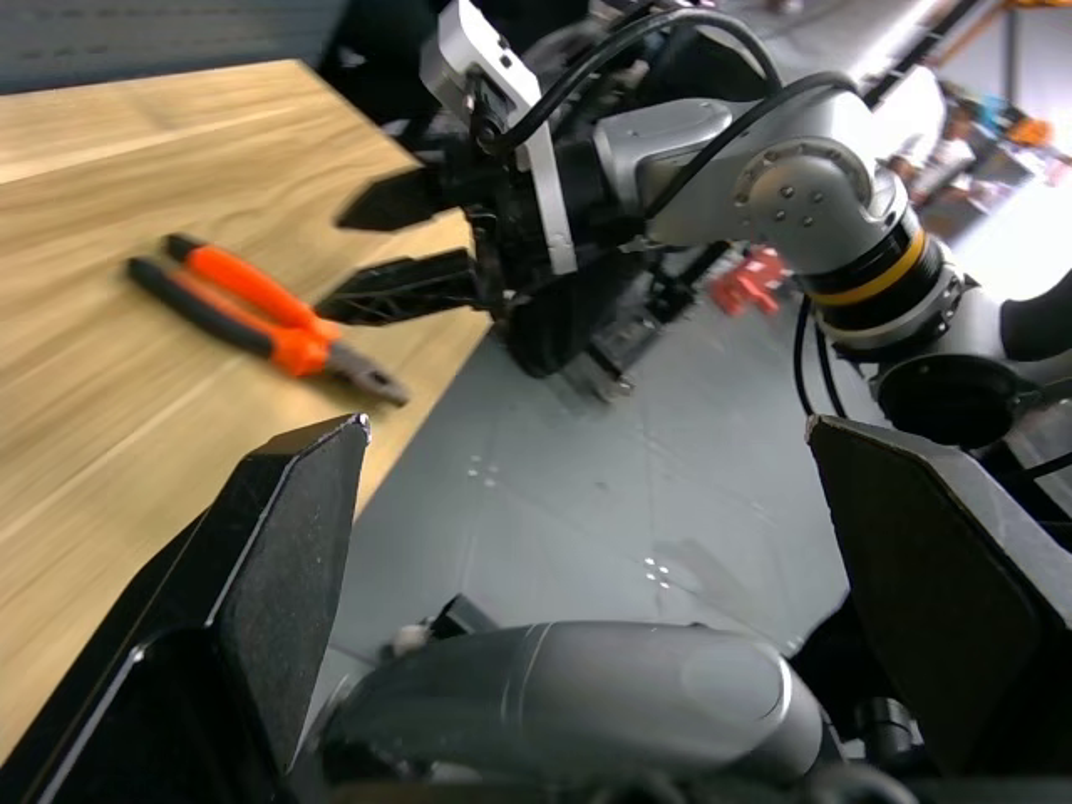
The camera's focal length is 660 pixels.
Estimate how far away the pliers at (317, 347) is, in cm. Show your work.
Real size ~ 13.6 cm
Edges: (177, 269), (407, 397)
Apparent size = sqrt((407 - 177)**2 + (397 - 269)**2) = 263 px
Distance = focal length * real size / apparent size = 660 * 13.6 / 263 = 34.1 cm
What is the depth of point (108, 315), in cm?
30.1
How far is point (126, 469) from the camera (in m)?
0.261
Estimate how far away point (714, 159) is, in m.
0.270
